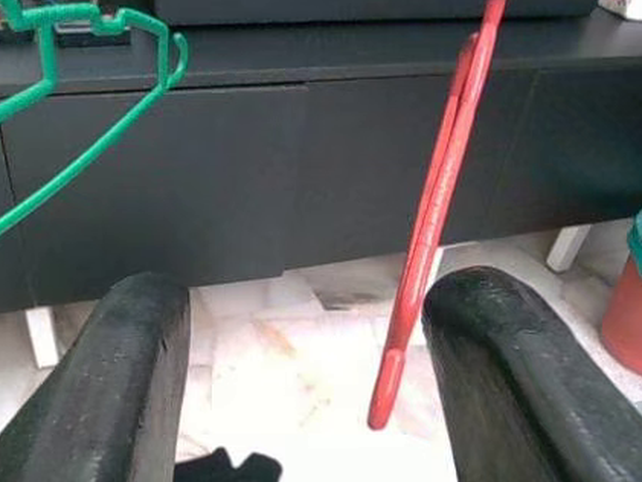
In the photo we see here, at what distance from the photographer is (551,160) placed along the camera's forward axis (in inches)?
42.12

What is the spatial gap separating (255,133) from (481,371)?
0.760m

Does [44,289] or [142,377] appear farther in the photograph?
[44,289]

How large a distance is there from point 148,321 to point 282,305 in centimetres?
117.4

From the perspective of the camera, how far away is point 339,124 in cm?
85.8

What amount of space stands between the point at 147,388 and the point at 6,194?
75.3 centimetres

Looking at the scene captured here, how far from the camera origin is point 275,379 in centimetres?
108.6

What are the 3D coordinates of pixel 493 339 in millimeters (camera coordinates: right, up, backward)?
(22, -13, -81)

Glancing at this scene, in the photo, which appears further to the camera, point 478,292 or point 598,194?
point 598,194

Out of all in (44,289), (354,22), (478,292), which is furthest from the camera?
(354,22)

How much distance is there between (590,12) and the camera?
3.761 feet

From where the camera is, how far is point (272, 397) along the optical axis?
1.051 meters

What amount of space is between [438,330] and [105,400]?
2.13 inches

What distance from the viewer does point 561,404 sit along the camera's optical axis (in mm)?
66

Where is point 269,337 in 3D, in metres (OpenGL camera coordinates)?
(-0.100, -0.185, -1.167)

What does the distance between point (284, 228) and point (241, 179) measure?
11.6 centimetres

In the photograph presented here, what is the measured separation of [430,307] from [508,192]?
3.351ft

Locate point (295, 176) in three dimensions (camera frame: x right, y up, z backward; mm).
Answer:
(-38, 92, -879)

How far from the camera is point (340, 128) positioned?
864mm

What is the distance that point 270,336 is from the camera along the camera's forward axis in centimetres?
116.8

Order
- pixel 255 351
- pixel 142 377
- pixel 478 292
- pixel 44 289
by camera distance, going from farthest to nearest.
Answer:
pixel 255 351, pixel 44 289, pixel 478 292, pixel 142 377

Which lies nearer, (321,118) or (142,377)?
(142,377)

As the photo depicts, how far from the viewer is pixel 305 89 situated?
0.807 meters
